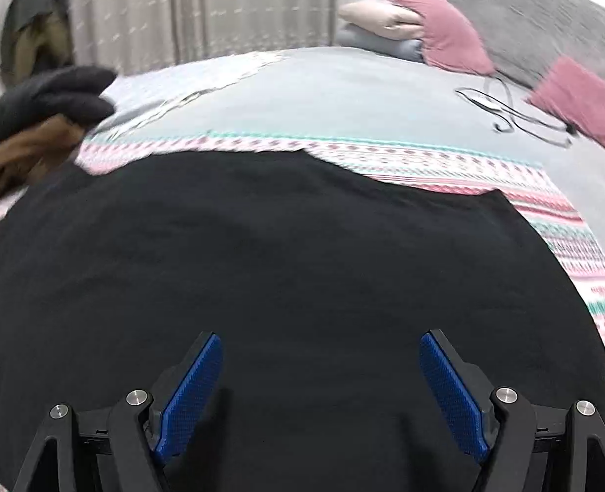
Query: What is the distance between the camera and the black fabric @ (272, 262)? Report lengths in m. No need to be exact. Answer in JSON.
Result: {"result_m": 0.23}
Query: Which one is more in the foreground, the point at (403, 355) or the point at (105, 164)? Answer in JSON.
Result: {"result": "point at (403, 355)"}
